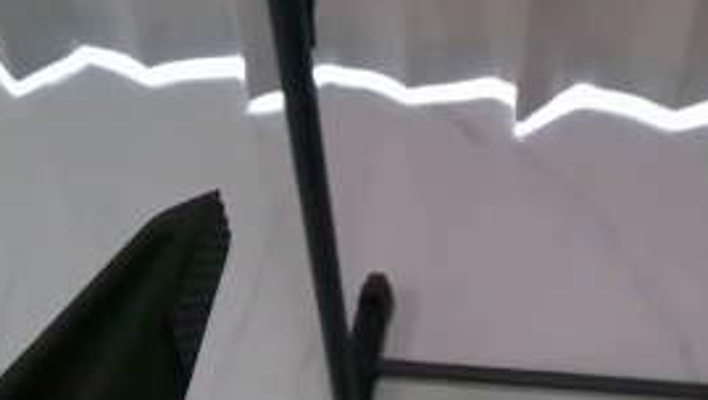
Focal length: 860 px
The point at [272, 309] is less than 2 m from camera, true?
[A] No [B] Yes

B

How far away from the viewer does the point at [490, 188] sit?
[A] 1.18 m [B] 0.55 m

A

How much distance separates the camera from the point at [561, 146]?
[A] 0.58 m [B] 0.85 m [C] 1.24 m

C

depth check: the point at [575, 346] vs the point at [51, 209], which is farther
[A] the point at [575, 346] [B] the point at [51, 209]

B

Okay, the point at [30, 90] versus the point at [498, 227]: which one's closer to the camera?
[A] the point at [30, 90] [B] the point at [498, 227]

B

